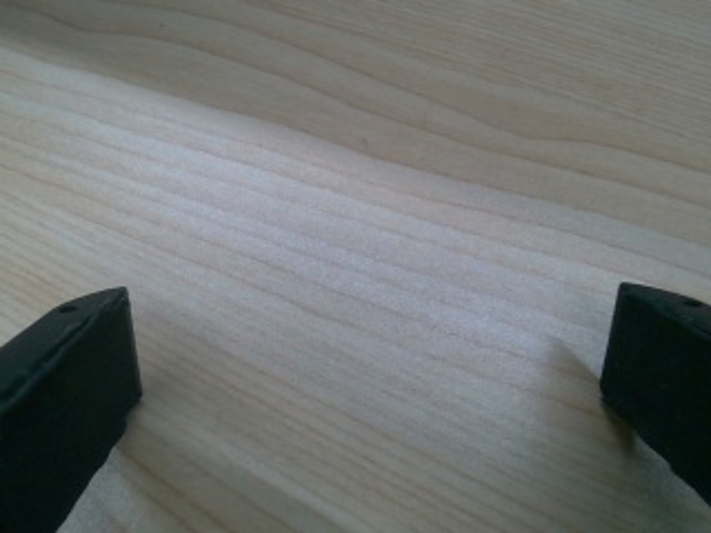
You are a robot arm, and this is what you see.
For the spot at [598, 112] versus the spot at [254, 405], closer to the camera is the spot at [254, 405].
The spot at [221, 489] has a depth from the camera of 8.7 cm.
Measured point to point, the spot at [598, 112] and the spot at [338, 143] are 7.2 cm apart.
